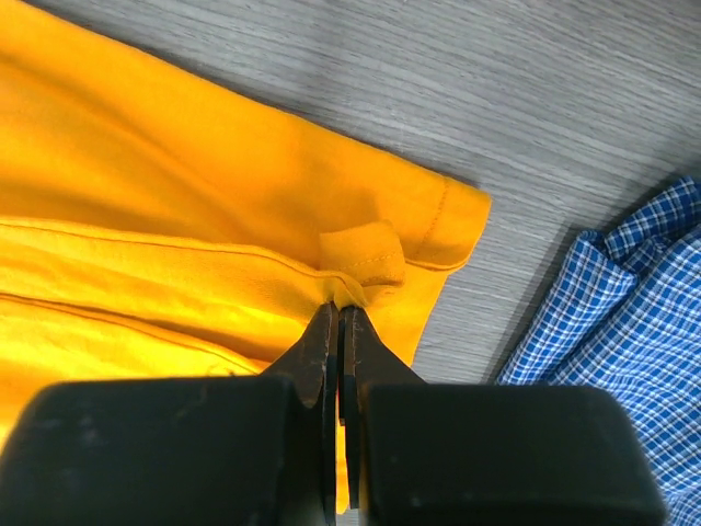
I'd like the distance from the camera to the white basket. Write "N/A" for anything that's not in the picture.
N/A
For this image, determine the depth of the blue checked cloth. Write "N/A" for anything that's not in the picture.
18.8 centimeters
